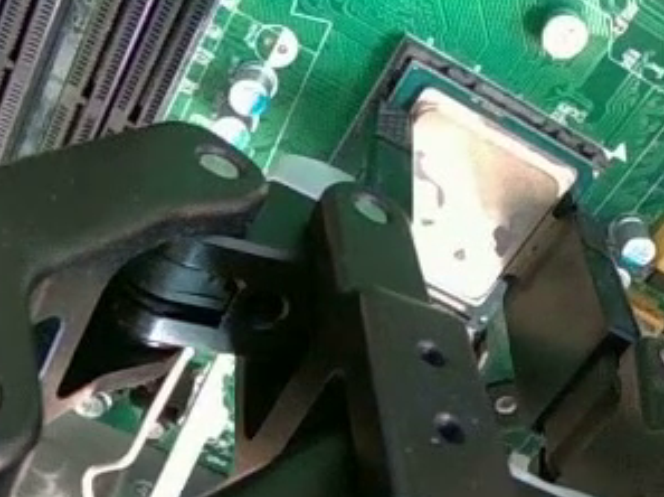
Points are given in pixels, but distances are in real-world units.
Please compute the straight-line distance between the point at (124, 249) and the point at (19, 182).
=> 12 mm
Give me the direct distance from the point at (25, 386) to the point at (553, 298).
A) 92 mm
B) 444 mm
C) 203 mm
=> A)
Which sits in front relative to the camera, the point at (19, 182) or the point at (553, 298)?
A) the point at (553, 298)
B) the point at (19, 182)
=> B)
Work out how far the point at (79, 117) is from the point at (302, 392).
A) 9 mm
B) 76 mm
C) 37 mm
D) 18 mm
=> B)
